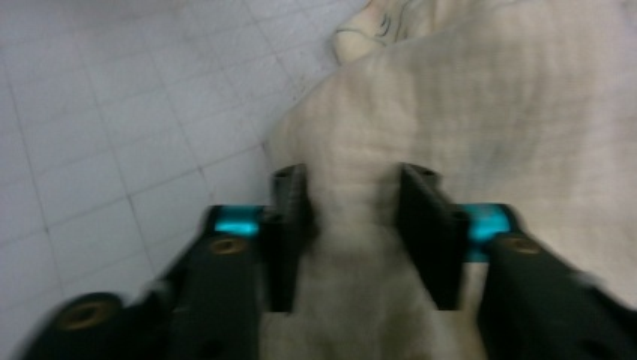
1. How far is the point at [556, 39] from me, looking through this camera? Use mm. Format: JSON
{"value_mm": 108}
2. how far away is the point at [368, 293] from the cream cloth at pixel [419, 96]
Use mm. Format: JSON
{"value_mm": 70}
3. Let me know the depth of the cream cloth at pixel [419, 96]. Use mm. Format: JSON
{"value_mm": 117}
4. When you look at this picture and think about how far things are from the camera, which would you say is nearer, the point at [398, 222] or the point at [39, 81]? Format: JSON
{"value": "point at [398, 222]"}
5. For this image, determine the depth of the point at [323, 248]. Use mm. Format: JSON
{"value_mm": 92}
